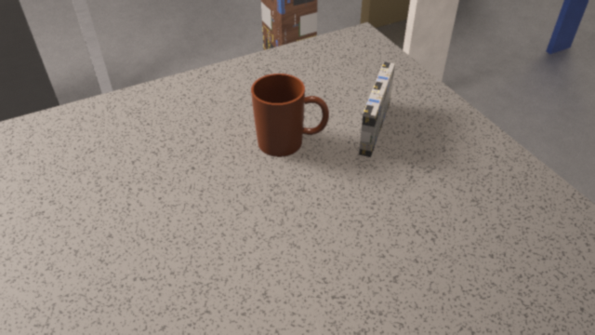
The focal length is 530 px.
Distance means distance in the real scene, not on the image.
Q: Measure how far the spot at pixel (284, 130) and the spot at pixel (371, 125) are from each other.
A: 0.117 m.
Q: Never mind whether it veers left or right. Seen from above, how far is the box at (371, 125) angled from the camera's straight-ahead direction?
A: 19 deg.
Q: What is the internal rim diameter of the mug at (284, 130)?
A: 0.067 m.
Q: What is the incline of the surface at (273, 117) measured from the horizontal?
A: 88 deg.
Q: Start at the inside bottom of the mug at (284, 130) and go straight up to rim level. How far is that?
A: 0.091 m.
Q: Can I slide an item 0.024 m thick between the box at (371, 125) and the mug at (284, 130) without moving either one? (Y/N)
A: Y.
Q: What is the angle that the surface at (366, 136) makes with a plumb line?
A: 0 deg.
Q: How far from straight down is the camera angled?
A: 46 deg.
